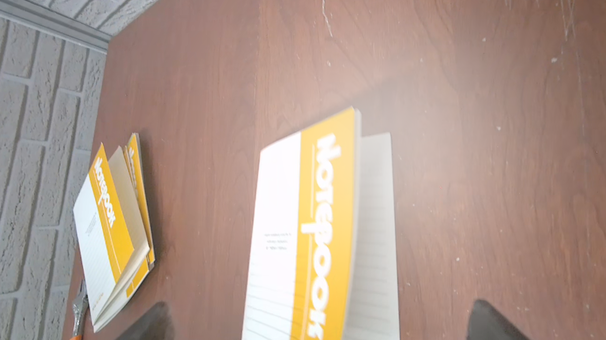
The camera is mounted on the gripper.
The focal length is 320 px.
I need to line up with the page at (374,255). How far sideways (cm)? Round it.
Right 4cm
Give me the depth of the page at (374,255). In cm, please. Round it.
Around 23cm
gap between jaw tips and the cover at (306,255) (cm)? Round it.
Around 15cm
